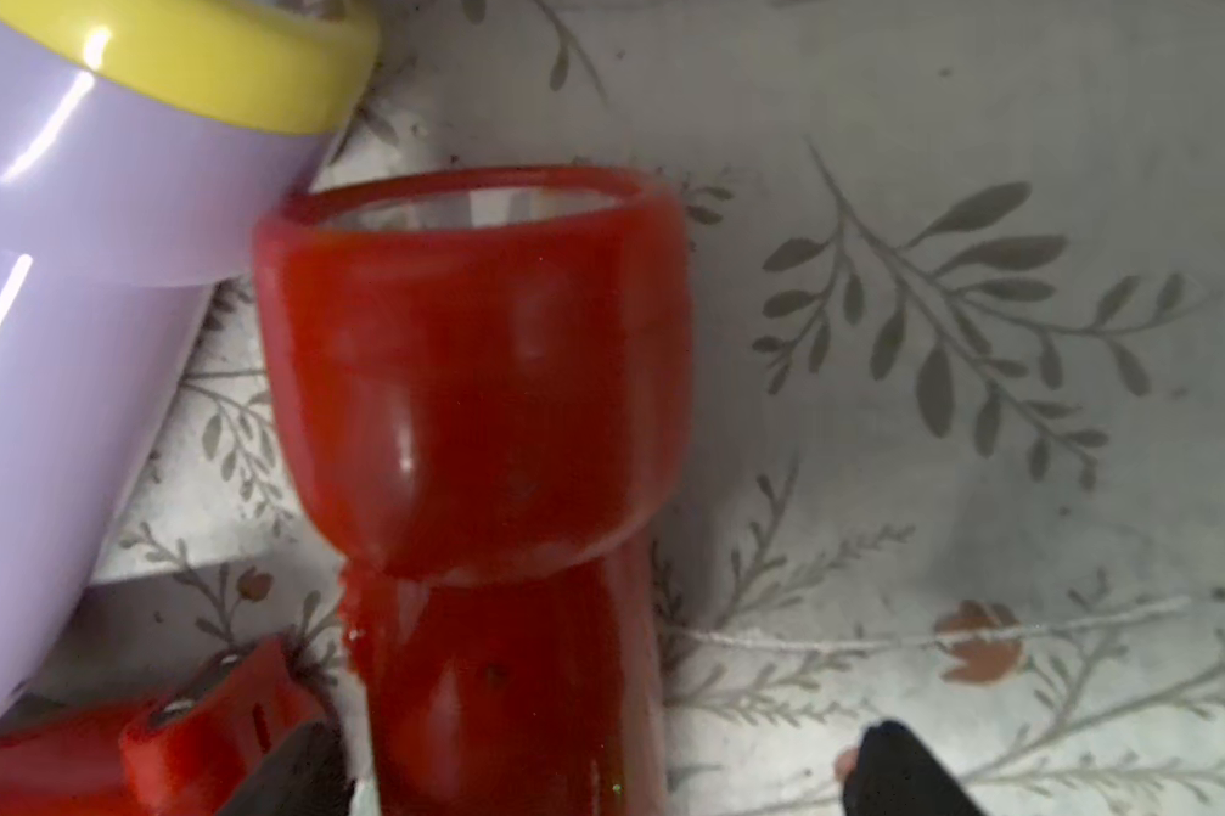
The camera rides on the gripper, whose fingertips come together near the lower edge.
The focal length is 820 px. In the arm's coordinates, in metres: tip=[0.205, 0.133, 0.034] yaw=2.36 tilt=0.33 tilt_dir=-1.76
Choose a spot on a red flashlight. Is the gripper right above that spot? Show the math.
Red flashlight: at (477, 304)
Going straight down, the gripper lands at: (612, 770)
Offset right in the picture ≈ -0.010 m
Offset up in the picture ≈ 0.054 m
Picture right, in the arm's axes = (cos(yaw), sin(yaw)) = (cos(2.36), sin(2.36)) = (-0.710, 0.704)
Picture up, in the arm's axes = (-sin(yaw), cos(yaw)) = (-0.704, -0.710)
Move = offset right × picture right + offset up × picture up = -0.010 × (-0.710, 0.704) + 0.054 × (-0.704, -0.710) = (-0.031, -0.045) m
New position = tip + move = (0.205, 0.133) + (-0.031, -0.045) = (0.174, 0.088) m
Distance to move = √((-0.031)² + (-0.045)²) = 0.055 m
Lined up (within 0.02 m)? 0.055 ≥ 0.02, so no
